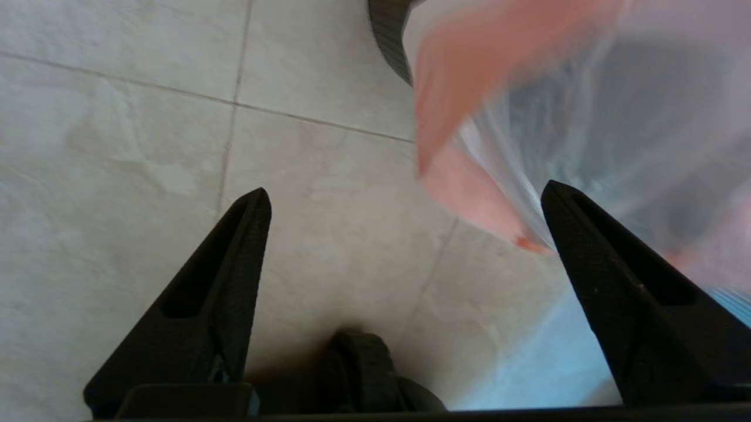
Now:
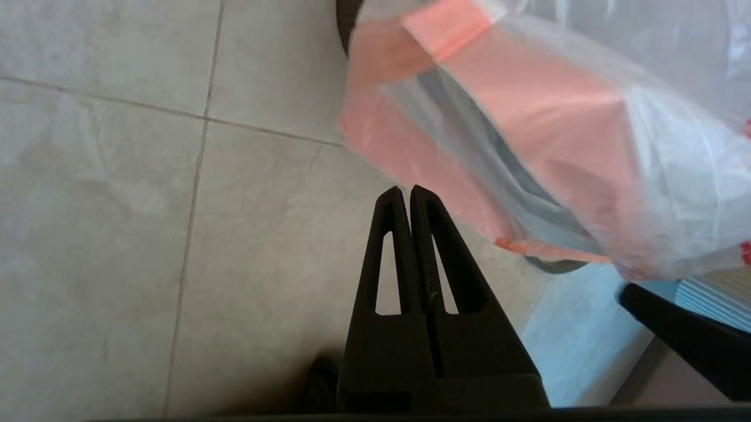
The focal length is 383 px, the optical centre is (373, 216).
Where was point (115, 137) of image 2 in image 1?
[150, 121]
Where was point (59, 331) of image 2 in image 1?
[103, 295]
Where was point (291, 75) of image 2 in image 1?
[320, 61]
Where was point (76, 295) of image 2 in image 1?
[116, 264]
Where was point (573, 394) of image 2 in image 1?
[590, 381]
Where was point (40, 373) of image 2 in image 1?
[88, 330]
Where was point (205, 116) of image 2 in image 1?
[234, 101]
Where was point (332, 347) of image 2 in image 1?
[351, 324]
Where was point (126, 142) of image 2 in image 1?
[160, 125]
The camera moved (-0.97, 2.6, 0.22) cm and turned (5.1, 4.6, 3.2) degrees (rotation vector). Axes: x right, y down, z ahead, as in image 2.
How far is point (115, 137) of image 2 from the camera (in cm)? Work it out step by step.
Same point in image 1: (150, 121)
Lens distortion: small
Without the rotation = (150, 121) rotated by (-5.1, -4.6, -3.2) degrees = (107, 166)
Disparity in y = 166 - 137 = 29 px
Pixels from centre = 166 - 216 = -50 px
Depth = (focal length · move down - pixels from centre · move ahead) / disparity = (383 · 2.6 - (-50) · 0.22) / 29 = (995.8 - (-11)) / 29 = 1006.8 / 29 = 34.7 cm
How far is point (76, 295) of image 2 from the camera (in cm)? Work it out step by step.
Same point in image 1: (116, 264)
Lens distortion: small
Without the rotation = (116, 264) rotated by (-5.1, -4.6, -3.2) degrees = (68, 320)
Disparity in y = 320 - 295 = 25 px
Pixels from centre = 320 - 216 = 104 px
Depth = (focal length · move down - pixels from centre · move ahead) / disparity = (383 · 2.6 - 104 · 0.22) / 25 = (995.8 - 22.88) / 25 = 972.92 / 25 = 38.9 cm
